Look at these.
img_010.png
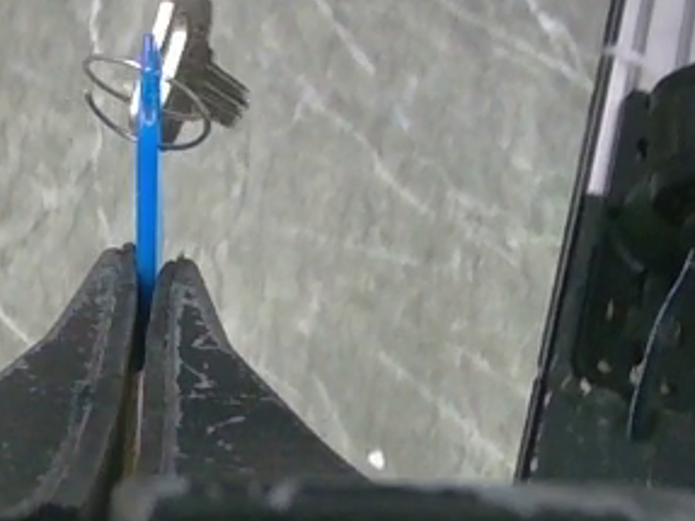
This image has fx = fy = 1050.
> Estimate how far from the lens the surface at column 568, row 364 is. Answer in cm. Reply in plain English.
Along the camera's viewing axis, the surface at column 568, row 364 is 61.8 cm out.
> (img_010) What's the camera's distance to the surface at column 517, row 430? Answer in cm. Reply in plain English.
In camera coordinates, the surface at column 517, row 430 has a depth of 60.0 cm.
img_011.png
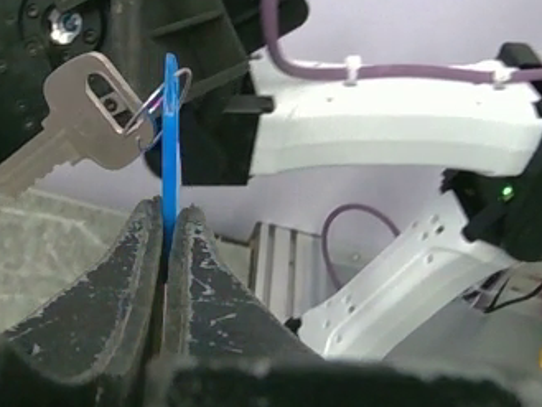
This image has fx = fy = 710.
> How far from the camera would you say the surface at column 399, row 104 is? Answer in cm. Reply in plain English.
The picture puts the surface at column 399, row 104 at a depth of 41.4 cm.
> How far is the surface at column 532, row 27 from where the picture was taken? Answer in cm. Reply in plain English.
The surface at column 532, row 27 appears at a camera distance of 77.0 cm.
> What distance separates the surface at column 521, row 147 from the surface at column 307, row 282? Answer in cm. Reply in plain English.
Measured point to point, the surface at column 521, row 147 and the surface at column 307, row 282 are 49.0 cm apart.
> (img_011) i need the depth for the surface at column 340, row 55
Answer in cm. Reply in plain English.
Looking through the camera, the surface at column 340, row 55 is about 79.3 cm away.
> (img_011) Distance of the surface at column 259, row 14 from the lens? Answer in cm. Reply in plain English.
The surface at column 259, row 14 appears at a camera distance of 34.7 cm.
